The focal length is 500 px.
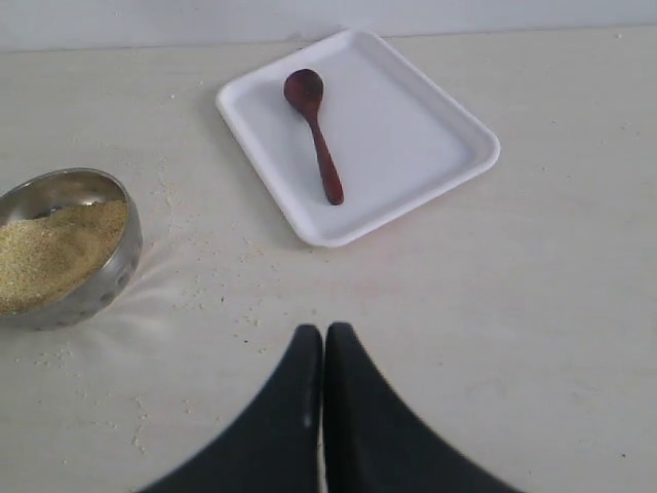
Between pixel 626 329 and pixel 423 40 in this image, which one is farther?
pixel 423 40

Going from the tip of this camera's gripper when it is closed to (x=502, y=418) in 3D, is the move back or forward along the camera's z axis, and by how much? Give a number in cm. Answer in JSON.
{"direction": "forward", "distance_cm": 19.5}

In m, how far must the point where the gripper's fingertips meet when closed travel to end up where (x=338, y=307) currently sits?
0.26

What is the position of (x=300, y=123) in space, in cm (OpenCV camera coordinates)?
(-2.7, -10.2, 50.9)

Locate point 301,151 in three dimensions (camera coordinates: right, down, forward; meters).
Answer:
(-0.024, -0.070, 0.484)

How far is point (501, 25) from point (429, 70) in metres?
0.10

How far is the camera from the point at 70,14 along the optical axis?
0.62 metres

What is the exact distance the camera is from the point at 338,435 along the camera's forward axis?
81mm

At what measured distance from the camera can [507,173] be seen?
0.43 metres

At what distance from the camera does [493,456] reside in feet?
0.99

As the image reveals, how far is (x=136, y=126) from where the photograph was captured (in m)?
0.55

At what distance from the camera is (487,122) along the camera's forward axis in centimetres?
47.2

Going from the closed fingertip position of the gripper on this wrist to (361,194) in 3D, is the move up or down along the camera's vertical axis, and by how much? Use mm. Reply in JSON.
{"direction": "up", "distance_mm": 58}

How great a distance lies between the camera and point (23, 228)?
1.388 feet

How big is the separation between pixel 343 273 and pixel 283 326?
0.202 feet

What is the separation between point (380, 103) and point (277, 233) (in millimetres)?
180

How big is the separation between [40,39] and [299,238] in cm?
48.9

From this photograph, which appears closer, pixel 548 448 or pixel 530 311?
pixel 548 448

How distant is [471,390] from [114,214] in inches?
12.13

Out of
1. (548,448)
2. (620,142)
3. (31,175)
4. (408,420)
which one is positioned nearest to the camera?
(408,420)

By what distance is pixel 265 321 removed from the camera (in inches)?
15.04

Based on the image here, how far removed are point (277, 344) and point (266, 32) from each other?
1.287ft

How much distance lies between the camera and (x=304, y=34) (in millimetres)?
596

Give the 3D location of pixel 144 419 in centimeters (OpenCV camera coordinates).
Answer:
(-12.6, 13.4, 35.1)

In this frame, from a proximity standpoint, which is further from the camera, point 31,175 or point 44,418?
point 31,175

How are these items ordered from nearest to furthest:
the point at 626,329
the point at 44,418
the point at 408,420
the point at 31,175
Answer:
the point at 408,420
the point at 626,329
the point at 44,418
the point at 31,175

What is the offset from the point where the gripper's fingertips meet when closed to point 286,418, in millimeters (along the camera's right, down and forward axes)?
(-5, -2, -43)
